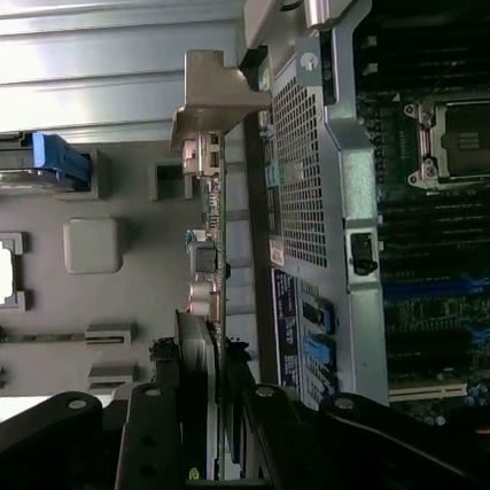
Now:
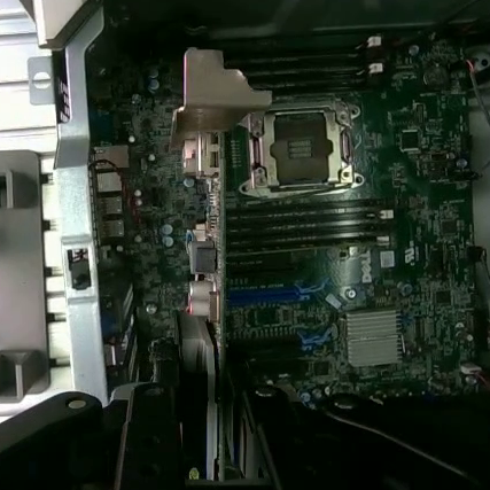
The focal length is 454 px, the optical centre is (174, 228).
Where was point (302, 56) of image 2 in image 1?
[472, 47]
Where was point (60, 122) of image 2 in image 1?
[326, 104]
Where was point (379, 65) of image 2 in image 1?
out of view
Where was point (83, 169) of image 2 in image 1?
[368, 151]
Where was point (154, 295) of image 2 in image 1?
hidden
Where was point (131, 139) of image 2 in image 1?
hidden
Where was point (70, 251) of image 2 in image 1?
[355, 236]
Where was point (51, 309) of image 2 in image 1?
hidden
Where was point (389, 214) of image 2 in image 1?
out of view
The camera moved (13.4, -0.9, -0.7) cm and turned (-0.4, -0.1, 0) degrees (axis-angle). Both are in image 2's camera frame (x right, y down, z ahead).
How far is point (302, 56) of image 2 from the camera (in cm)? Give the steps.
Match in image 1: (472, 47)
Lens distortion: small
Corrected for the turn = (472, 47) rotated by (0.4, 0.1, 0) degrees = (474, 43)
Disparity in x = 474 − 302 = 172 px
Pixels from centre = 474 − 174 = 300 px
Depth = (focal length × move right − pixels from centre × move ahead) ÷ disparity = (454 × 13.4 − 300 × (-0.7)) ÷ 172 = (6083.6 − (-210)) ÷ 172 = 6293.6 ÷ 172 = 36.6 cm
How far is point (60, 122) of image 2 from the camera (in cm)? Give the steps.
Match in image 1: (326, 104)
Lens distortion: small
Corrected for the turn = (326, 104) rotated by (0.4, 0.1, 0) degrees = (327, 101)
Disparity in x = 327 − 60 = 267 px
Pixels from centre = 327 − 174 = 153 px
Depth = (focal length × move right − pixels from centre × move ahead) ÷ disparity = (454 × 13.4 − 153 × (-0.7)) ÷ 267 = (6083.6 − (-107.1)) ÷ 267 = 6190.7 ÷ 267 = 23.2 cm
